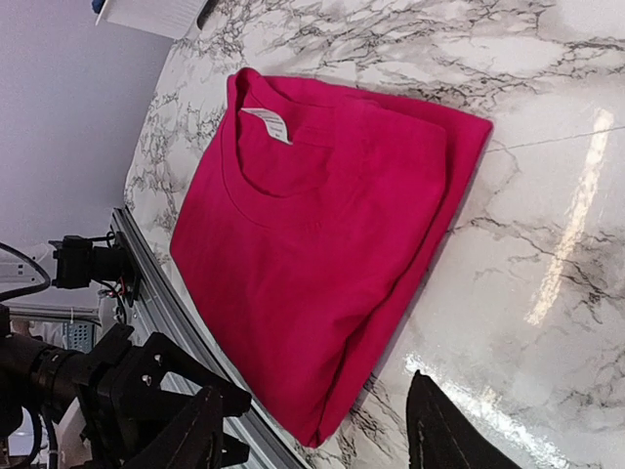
[request] the depth at the point at column 223, row 85? Roughly is fine. Tell me briefly.
[reply] About 37 cm.
[request] Check: the folded red shirt @ column 323, row 224 nearer than 16 cm to camera?
[reply] Nope
[request] Say how far the point at column 431, row 310 is from the folded red shirt @ column 323, row 224. Roughly is fine. Tell me briefly.
[reply] Around 8 cm.
[request] How far are the point at column 530, row 73 and the point at column 485, row 123 from each other? Roughly is fine. Tell me briefly.
[reply] That's roughly 4 cm.
[request] Roughly how far is the point at column 520, row 423 from the point at column 51, row 118 in the actual scene? Roughly is fine. Tell me briefly.
[reply] Somewhere around 82 cm.
[request] Between the point at column 94, row 186 and the point at column 223, row 85, how far is it? Roughly is fine. Tell me briefly.
[reply] About 47 cm, straight-line.
